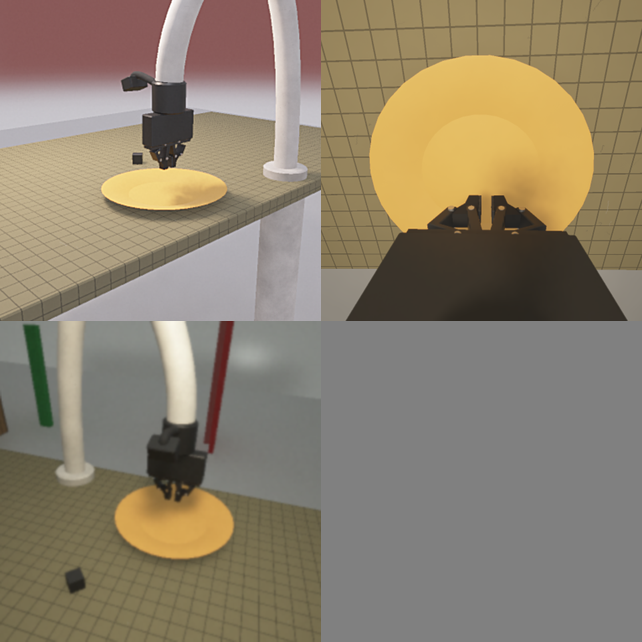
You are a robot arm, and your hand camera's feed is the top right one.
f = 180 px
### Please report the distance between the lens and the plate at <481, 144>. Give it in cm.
18.7 cm or so.

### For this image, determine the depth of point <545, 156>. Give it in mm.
Its depth is about 188 mm.

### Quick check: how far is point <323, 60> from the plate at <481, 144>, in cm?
About 16.9 cm.

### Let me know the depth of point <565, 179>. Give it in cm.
I'd say 19.0 cm.

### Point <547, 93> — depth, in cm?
Approximately 15.8 cm.

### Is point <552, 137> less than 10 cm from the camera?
No.

